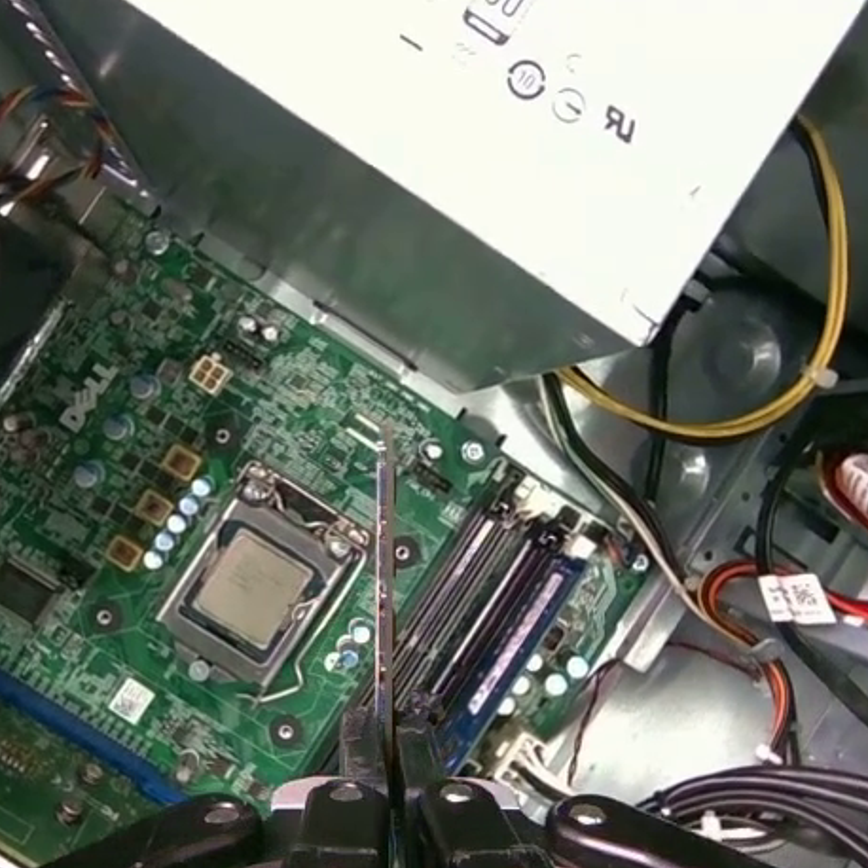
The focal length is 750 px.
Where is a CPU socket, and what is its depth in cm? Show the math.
Position in the image: (277, 560)
Opposite edges: (212, 664), (316, 499)
Apparent size = √((316 - 212)² + (664 - 499)²) = 195 px
True size ≈ 6.7 cm
Depth = focal length × true size / apparent size = 750 × 6.7 / 195 = 25.8 cm
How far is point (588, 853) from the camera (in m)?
0.092
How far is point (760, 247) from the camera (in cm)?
25.8
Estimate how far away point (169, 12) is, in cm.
12.1
